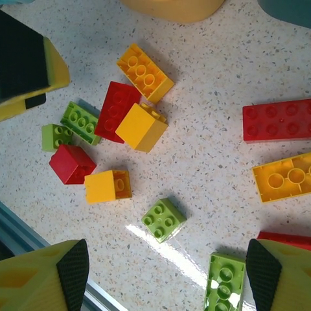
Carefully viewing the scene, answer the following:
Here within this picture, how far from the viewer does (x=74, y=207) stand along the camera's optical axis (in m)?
0.33

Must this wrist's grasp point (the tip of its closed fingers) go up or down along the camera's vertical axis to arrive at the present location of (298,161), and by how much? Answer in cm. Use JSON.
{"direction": "up", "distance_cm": 3.1}

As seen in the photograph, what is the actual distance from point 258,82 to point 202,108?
59mm

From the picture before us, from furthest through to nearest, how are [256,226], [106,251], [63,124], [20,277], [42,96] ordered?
[63,124]
[106,251]
[42,96]
[256,226]
[20,277]

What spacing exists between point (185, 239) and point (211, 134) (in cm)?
11.0

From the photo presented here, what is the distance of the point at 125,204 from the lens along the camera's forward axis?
0.959ft

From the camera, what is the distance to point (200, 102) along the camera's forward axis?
0.862 ft

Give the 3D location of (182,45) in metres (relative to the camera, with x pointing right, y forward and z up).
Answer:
(0.030, 0.278, 0.121)

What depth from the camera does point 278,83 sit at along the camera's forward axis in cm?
23.0

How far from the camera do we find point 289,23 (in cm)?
23.0

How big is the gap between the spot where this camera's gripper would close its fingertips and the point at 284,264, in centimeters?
4.0

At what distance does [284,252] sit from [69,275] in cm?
6.6

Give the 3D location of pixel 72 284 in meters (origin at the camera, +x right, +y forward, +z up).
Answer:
(-0.026, 0.079, -0.040)

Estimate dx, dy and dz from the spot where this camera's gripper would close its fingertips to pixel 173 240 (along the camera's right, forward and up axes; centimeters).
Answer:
(1.4, 17.0, -5.3)

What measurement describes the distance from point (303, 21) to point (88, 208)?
0.965 feet

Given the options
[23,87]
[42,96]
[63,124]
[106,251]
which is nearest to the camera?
[23,87]

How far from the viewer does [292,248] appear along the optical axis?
0.256ft

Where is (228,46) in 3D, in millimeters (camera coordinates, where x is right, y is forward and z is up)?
(75, 254, 110)

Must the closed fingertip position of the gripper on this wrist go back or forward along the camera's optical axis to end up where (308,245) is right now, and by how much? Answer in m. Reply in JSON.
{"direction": "forward", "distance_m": 0.089}

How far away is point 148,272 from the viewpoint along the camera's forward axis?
27.2 centimetres

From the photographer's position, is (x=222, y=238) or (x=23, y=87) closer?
(x=23, y=87)

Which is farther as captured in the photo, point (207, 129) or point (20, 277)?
point (207, 129)

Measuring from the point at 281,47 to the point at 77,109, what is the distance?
241mm

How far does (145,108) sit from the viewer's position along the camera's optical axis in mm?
260

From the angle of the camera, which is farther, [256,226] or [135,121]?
[135,121]

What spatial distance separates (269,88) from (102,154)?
0.656 feet

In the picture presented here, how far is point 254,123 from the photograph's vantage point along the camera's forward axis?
0.22 m
